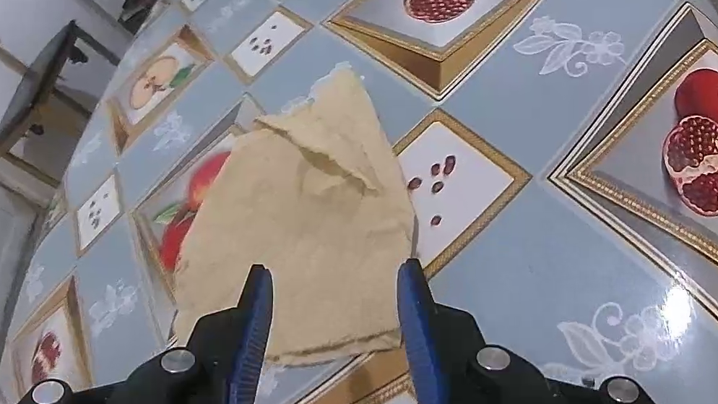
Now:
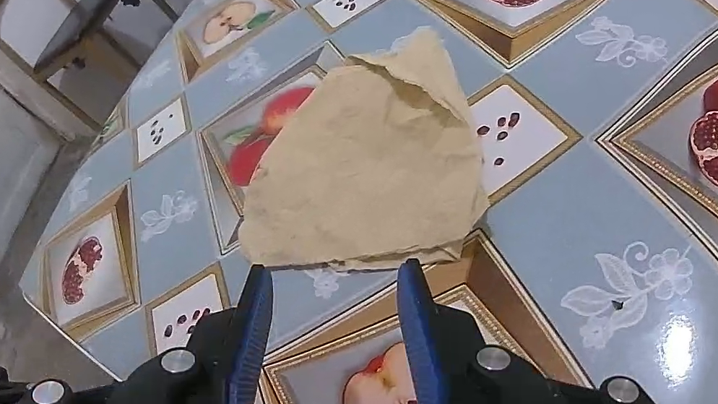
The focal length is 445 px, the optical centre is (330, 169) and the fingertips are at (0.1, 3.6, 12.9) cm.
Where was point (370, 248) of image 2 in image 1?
[302, 341]
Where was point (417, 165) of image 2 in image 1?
[338, 244]
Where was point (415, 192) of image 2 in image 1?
[340, 276]
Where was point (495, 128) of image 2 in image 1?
[428, 178]
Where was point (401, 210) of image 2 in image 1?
[329, 297]
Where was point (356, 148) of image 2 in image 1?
[273, 228]
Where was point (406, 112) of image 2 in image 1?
[320, 180]
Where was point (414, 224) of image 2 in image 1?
[344, 312]
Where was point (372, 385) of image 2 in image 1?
out of view
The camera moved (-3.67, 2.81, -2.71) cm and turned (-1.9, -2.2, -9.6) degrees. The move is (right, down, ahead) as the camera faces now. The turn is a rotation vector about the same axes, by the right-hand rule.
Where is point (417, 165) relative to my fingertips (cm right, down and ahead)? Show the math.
Same point in image 1: (338, 244)
Lens distortion: small
With the camera's turn undone = (338, 244) rotated by (1.9, 2.2, 9.6) degrees = (344, 231)
Parallax in x = 344 - 417 = -73 px
Pixels from centre = 344 - 330 = 14 px
Depth = (focal length * move right - pixels from centre * move ahead) / parallax = (445 * (-3.67) - 14 * (-2.71)) / (-73) = (-1633.15 - (-37.94)) / (-73) = -1595.21 / (-73) = 21.9 cm
Right of the camera = (x - centre x) * depth / focal length = (417 - 330) * 21.9 / 445 = 4.3 cm
Down from the camera = (y - centre y) * depth / focal length = (165 - 169) * 21.9 / 445 = -0.2 cm
From the fingertips = (right, down, depth) - fingertips = (4.3, -0.2, 21.9) - (0.1, 3.6, 12.9) = (4.2, -3.8, 9.0) cm
Is that point where the fingertips would close? no
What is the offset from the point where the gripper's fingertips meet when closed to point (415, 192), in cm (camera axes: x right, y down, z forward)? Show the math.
Same point in image 1: (340, 276)
Lens distortion: small
With the camera's turn undone = (340, 276) rotated by (1.9, 2.2, 9.6) degrees = (340, 262)
Parallax in x = 340 - 415 = -75 px
Pixels from centre = 340 - 330 = 10 px
Depth = (focal length * move right - pixels from centre * move ahead) / parallax = (445 * (-3.67) - 10 * (-2.71)) / (-75) = (-1633.15 - (-27.1)) / (-75) = -1606.05 / (-75) = 21.4 cm
Right of the camera = (x - centre x) * depth / focal length = (415 - 330) * 21.4 / 445 = 4.1 cm
Down from the camera = (y - centre y) * depth / focal length = (192 - 169) * 21.4 / 445 = 1.1 cm
From the fingertips = (right, down, depth) - fingertips = (4.1, 1.1, 21.4) - (0.1, 3.6, 12.9) = (4.0, -2.5, 8.5) cm
Is that point where the fingertips would close? no
